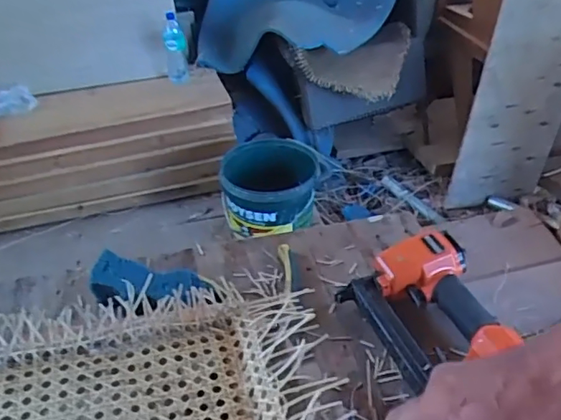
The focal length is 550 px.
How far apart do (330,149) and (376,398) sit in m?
1.74

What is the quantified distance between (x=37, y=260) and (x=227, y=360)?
1.46 metres

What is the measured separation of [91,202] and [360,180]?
1069 millimetres

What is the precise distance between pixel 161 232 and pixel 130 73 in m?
0.54

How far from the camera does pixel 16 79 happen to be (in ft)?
5.47

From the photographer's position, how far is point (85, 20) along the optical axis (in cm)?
156.8

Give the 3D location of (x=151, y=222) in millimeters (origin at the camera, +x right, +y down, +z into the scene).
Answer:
(-440, 43, 1891)

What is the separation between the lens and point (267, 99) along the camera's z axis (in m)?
2.10

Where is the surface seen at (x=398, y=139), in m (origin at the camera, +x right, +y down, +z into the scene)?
(0.544, -0.326, 2.542)

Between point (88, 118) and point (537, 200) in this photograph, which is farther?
point (537, 200)

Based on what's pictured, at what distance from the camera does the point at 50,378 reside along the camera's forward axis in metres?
0.47

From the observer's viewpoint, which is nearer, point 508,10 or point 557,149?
point 508,10

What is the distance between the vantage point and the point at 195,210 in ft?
6.28

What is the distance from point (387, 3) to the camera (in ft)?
6.93

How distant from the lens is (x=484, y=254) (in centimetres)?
188.7

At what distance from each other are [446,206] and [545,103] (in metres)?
0.56

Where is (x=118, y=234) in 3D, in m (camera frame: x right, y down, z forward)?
(-0.544, 0.081, 1.853)

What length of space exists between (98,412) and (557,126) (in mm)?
2296

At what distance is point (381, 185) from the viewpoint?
7.483ft

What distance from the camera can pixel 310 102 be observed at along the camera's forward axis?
6.717 feet

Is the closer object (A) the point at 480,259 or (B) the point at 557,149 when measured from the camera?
(A) the point at 480,259
